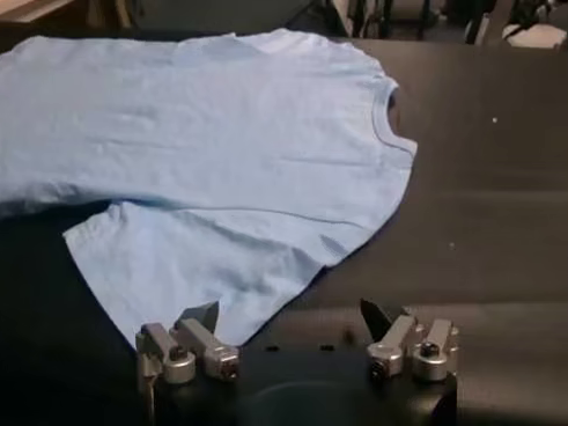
Operator: Distance of the surface at (415, 206) relative to the surface at (68, 37)?
[1] 55.9 cm
[2] 26.0 cm
Robot: [1]
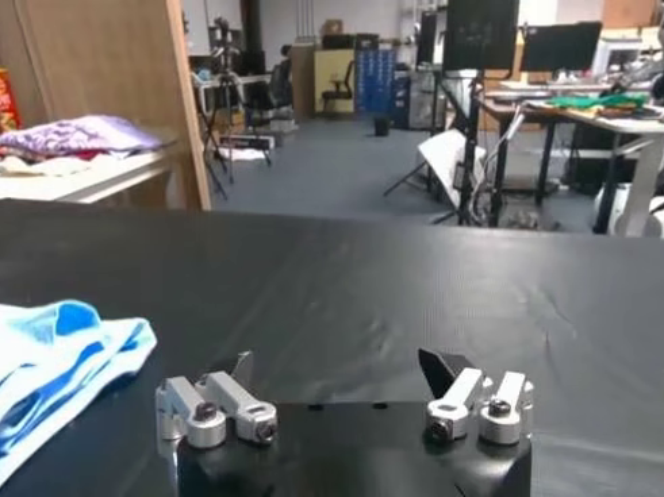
Operator: Distance of the surface at (659, 99) relative to the surface at (267, 343)?
[1] 269.3 cm
[2] 85.4 cm
[3] 151.6 cm
Robot: [1]
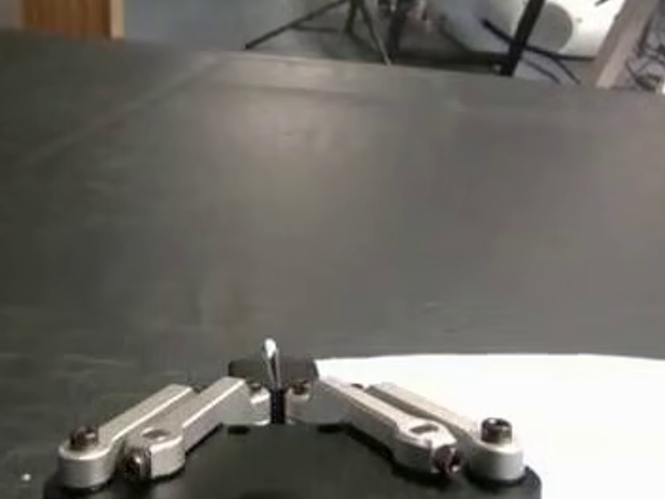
Operator: Distance of the surface at (278, 206) relative to the surface at (50, 19)?
[1] 352.1 cm
[2] 160.5 cm
[3] 73.1 cm
[4] 772.7 cm
Robot: [3]
